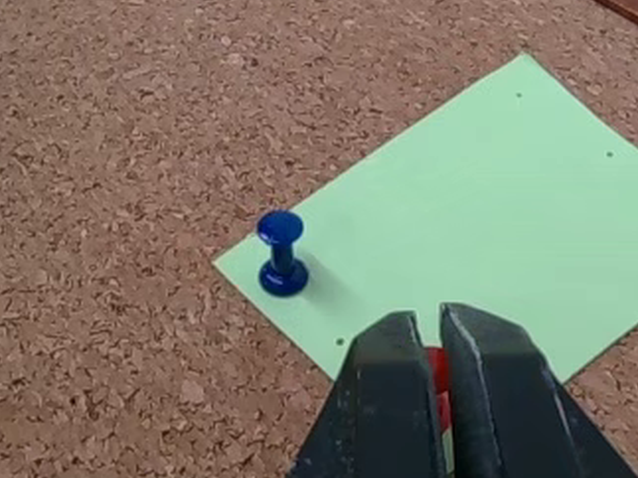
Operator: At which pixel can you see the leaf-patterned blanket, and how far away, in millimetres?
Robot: I can't find the leaf-patterned blanket in this picture.
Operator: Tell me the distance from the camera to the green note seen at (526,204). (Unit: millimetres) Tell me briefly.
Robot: Depth: 133 mm.
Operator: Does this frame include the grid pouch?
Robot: no
